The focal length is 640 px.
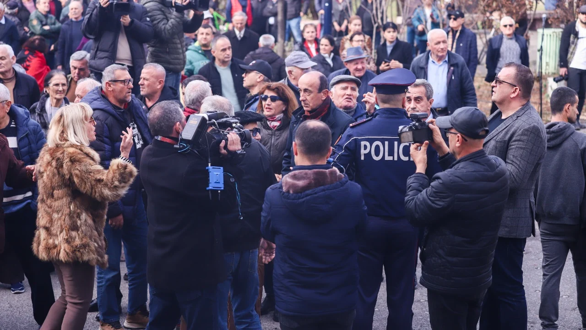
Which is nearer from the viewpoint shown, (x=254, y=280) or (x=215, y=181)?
(x=215, y=181)

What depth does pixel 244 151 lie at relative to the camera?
170 inches

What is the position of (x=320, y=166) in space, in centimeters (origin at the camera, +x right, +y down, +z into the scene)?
(17, 1, 383)

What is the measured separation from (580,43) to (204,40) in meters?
6.38

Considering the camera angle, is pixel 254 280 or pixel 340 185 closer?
pixel 340 185

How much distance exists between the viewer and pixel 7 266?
5.24m

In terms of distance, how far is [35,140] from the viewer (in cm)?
554

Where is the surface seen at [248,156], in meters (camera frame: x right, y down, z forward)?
(-0.33, -0.06, 4.80)

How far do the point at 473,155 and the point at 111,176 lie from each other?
8.19 feet

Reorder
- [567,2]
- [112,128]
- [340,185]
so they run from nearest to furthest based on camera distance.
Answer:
[340,185], [112,128], [567,2]

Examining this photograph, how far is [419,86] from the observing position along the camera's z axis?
5.86 meters

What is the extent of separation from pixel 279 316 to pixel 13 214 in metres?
2.70

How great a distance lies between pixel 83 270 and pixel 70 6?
706cm

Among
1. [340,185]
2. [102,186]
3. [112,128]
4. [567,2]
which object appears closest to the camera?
[340,185]

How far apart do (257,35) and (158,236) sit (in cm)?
818

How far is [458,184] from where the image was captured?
3.80 metres

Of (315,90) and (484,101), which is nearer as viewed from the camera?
(315,90)

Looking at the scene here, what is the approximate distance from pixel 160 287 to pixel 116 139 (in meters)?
1.73

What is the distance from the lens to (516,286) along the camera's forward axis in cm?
471

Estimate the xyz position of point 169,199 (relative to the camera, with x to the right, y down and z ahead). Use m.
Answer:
(-0.79, 0.22, 4.13)

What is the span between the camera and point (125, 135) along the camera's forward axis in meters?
5.11

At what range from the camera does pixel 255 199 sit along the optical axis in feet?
15.9

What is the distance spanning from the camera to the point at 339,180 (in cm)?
383
